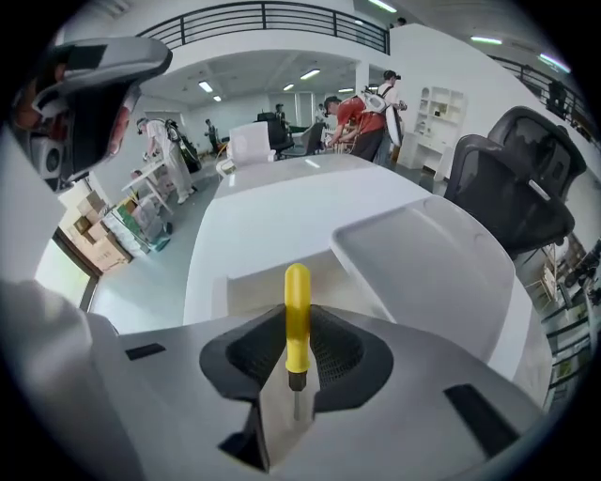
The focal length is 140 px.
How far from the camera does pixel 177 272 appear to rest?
3.665 ft

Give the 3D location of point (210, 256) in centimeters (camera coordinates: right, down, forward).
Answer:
(-17.4, 3.7, 24.3)

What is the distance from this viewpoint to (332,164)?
0.546 meters

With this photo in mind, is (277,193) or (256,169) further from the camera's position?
(256,169)

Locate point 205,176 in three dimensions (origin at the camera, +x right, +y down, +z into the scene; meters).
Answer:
(-2.381, -1.516, 2.942)

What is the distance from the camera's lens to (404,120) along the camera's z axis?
2.174 meters

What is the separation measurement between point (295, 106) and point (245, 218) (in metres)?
7.693

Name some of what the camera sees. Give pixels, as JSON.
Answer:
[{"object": "yellow-handled screwdriver", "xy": [296, 314]}, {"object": "open white container", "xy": [254, 278]}]

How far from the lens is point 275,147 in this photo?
205.9 cm

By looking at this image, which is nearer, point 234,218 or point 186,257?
point 234,218

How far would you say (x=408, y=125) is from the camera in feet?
6.964

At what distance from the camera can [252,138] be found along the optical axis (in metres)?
1.282

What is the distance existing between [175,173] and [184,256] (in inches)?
65.44

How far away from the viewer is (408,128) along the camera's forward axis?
2.172 meters

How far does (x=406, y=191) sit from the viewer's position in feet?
1.281

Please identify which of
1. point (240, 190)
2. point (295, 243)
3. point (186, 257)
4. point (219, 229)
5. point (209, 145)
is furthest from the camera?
point (209, 145)

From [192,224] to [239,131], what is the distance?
51.97 inches

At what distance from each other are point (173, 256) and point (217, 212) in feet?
5.041
